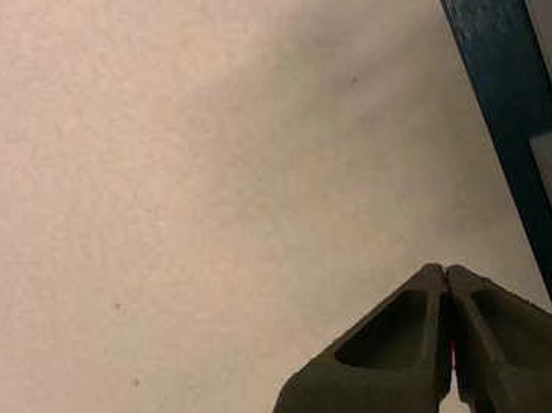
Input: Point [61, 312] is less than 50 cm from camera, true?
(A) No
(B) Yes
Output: (B) Yes
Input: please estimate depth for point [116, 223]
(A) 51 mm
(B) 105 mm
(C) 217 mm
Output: (C) 217 mm
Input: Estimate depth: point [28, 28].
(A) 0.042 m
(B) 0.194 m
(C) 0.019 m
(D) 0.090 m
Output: (B) 0.194 m
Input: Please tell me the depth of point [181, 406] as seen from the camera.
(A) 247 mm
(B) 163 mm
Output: (A) 247 mm
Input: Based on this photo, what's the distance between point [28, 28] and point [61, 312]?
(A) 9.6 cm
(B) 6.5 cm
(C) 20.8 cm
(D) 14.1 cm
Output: (A) 9.6 cm
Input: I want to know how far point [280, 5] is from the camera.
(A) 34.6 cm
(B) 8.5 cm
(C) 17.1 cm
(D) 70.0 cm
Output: (C) 17.1 cm
